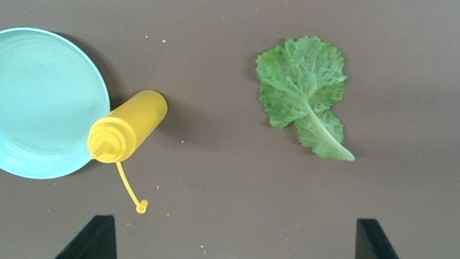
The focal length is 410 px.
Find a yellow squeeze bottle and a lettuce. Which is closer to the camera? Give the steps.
Yellow squeeze bottle: at (117, 135), depth ≈ 39.2 cm
Lettuce: at (302, 76), depth ≈ 51.6 cm
Comparison: 39.2 < 51.6
Answer: yellow squeeze bottle
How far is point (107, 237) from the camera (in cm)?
14.3
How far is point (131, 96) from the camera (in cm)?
53.8
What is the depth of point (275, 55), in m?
0.518
